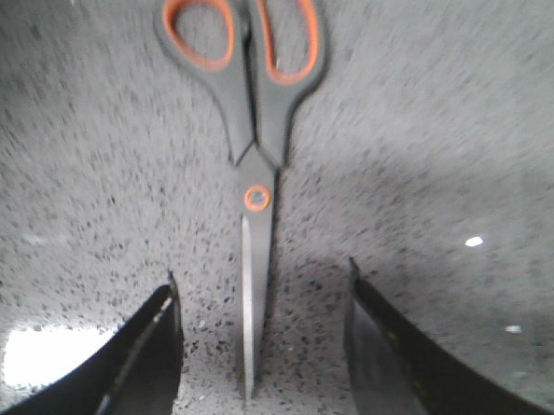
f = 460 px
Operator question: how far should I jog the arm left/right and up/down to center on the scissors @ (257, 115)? Left by 1 millimetre and up by 32 millimetres
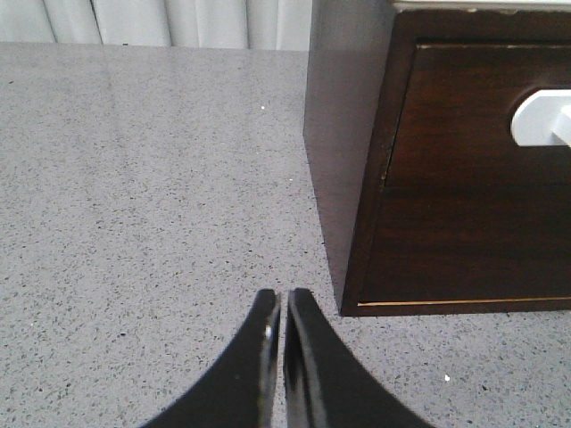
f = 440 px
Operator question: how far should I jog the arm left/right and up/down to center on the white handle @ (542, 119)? Right by 124 millimetres and up by 32 millimetres
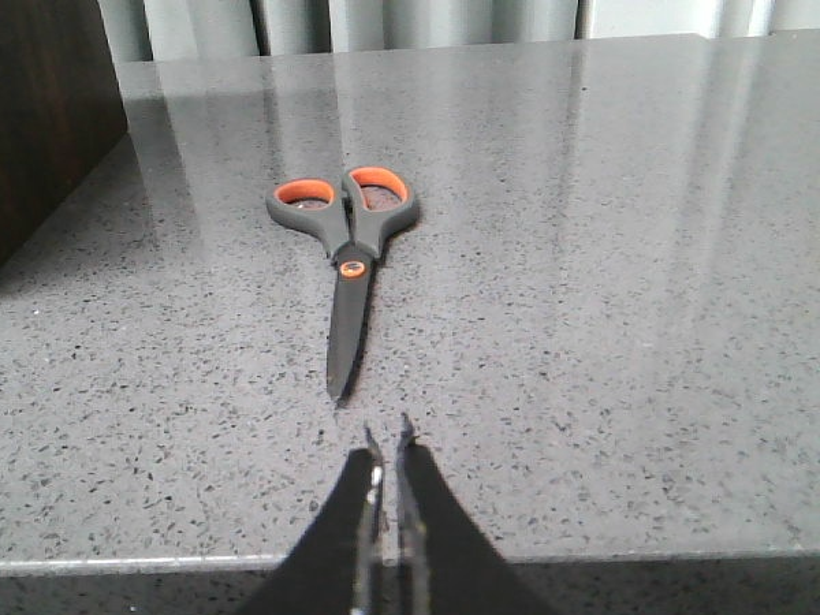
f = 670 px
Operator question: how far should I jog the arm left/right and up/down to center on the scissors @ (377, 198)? Left by 2 millimetres and up by 0 millimetres
